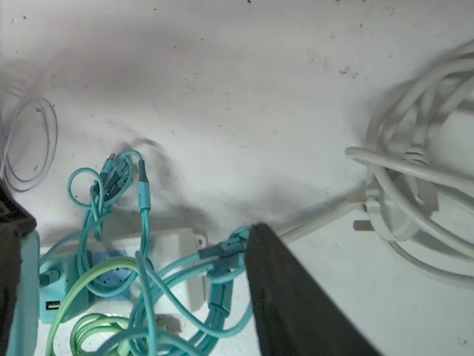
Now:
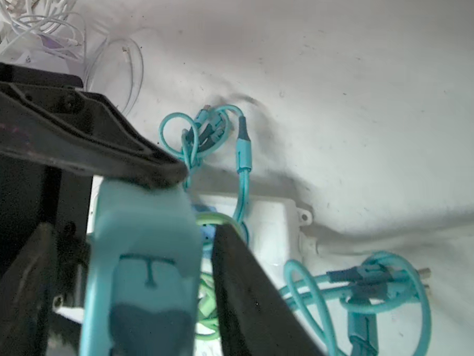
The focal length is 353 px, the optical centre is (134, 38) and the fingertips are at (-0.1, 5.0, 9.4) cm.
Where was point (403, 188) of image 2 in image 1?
[269, 199]
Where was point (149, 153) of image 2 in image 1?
[6, 214]
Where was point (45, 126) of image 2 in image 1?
out of view
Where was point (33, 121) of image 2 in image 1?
out of view
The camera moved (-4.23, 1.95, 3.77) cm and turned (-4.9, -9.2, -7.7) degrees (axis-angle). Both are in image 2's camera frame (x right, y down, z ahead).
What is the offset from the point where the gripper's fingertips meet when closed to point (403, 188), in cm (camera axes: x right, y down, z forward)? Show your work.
Match in image 1: (269, 199)
Lens distortion: small
Without the rotation = (269, 199) rotated by (4.9, 9.2, 7.7) degrees = (309, 195)
Disparity in x = 309 - 403 = -94 px
Pixels from centre = 309 - 134 = 175 px
Depth = (focal length × move right - pixels from centre × move ahead) / disparity = (353 × (-4.23) - 175 × 3.77) / (-94) = (-1493.19 - 659.75) / (-94) = -2152.94 / (-94) = 22.9 cm
Right of the camera ≈ 17.5 cm
Down from the camera ≈ 9.1 cm
Offset = (right, down, depth) - fingertips = (17.5, 9.1, 22.9) - (-0.1, 5.0, 9.4) = (17.6, 4.1, 13.5) cm
Between the fingers? no
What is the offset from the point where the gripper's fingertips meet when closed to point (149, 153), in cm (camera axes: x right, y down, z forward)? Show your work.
Match in image 1: (6, 214)
Lens distortion: small
Without the rotation = (6, 214) rotated by (4.9, 9.2, 7.7) degrees = (52, 157)
Disparity in x = 52 - 149 = -97 px
Pixels from centre = 52 - 134 = -82 px
Depth = (focal length × move right - pixels from centre × move ahead) / disparity = (353 × (-4.23) - (-82) × 3.77) / (-97) = (-1493.19 - (-309.14)) / (-97) = -1184.05 / (-97) = 12.2 cm
Right of the camera ≈ 0.5 cm
Down from the camera ≈ 3.7 cm
Offset = (right, down, depth) - fingertips = (0.5, 3.7, 12.2) - (-0.1, 5.0, 9.4) = (0.6, -1.3, 2.8) cm
Between the fingers? no
